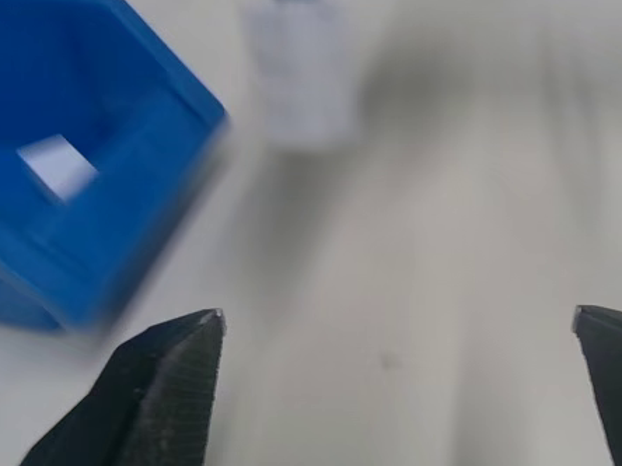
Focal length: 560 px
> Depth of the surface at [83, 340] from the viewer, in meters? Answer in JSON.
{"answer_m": 0.183}
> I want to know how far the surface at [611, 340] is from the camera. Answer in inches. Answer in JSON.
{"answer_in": 3.3}
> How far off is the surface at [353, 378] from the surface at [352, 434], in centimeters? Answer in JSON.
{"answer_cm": 1.9}
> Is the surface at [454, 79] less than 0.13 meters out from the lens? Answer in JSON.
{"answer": false}
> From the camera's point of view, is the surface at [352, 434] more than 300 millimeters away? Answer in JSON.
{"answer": false}
